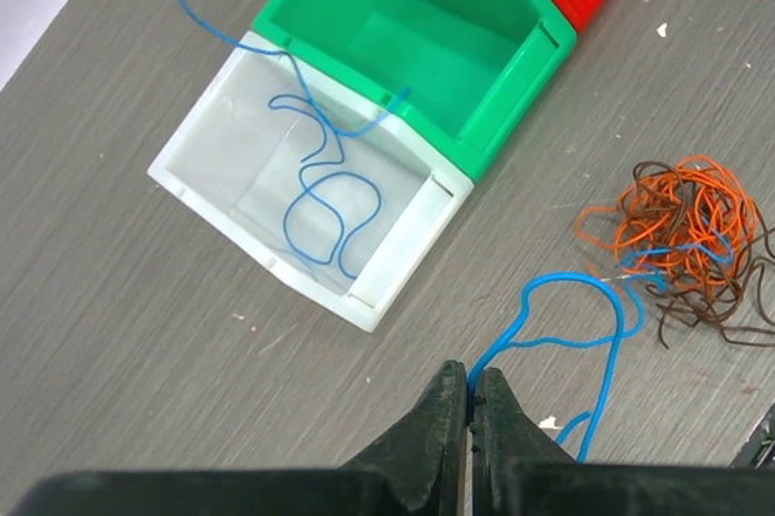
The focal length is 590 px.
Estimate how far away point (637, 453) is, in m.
0.359
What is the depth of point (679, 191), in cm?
34.7
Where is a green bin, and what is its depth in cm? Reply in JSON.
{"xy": [457, 39], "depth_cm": 44.5}
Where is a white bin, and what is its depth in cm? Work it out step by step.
Pixel: (227, 163)
Edge pixels: (199, 100), (422, 257)
Size in pixels = √((422 − 199)² + (257 − 100)²) = 273 px
True size ≈ 18.5 cm
Distance = focal length × true size / size in pixels = 590 × 18.5 / 273 = 40.0 cm
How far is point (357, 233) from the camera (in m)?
0.432
